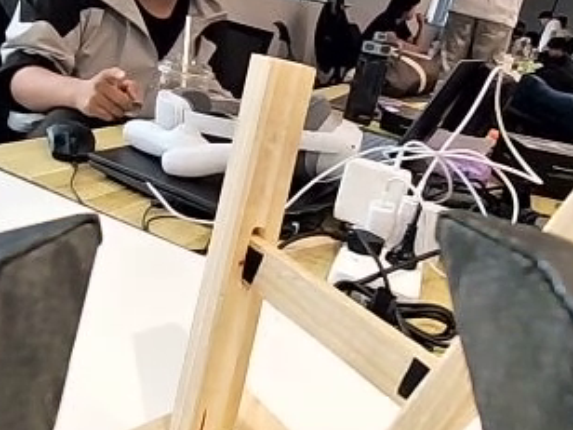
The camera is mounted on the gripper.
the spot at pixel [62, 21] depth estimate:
109.3 centimetres
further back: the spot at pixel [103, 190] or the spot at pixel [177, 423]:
the spot at pixel [103, 190]
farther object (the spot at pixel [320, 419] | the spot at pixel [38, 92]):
the spot at pixel [38, 92]
